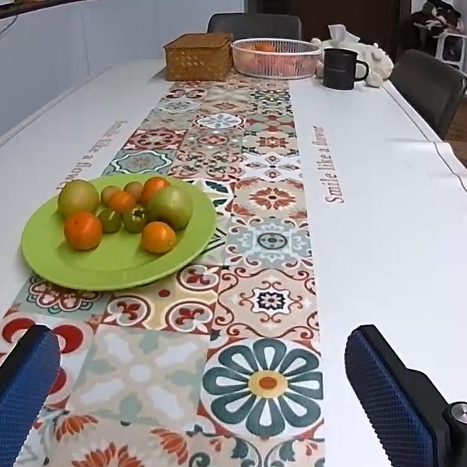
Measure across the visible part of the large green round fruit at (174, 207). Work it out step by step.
True size ~ 4.7 cm
Edges: (150, 199), (192, 213)
Apparent size = sqrt((192 - 150)**2 + (213 - 199)**2) = 44 px
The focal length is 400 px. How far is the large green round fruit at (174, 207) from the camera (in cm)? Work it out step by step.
Depth = focal length * true size / apparent size = 400 * 4.7 / 44 = 42.7 cm
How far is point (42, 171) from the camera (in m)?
0.595
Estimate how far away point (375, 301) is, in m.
0.345
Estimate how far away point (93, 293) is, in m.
0.369
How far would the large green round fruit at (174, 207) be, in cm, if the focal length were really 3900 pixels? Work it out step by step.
Depth = focal length * true size / apparent size = 3900 * 4.7 / 44 = 416.6 cm
